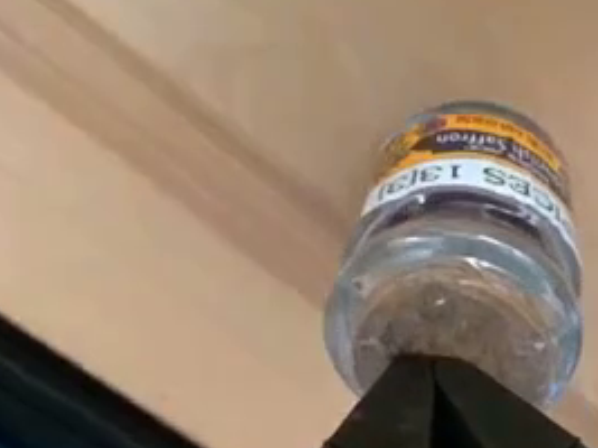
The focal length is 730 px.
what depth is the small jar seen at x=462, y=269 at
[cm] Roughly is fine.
10 centimetres

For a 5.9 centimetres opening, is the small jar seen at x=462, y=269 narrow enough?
yes

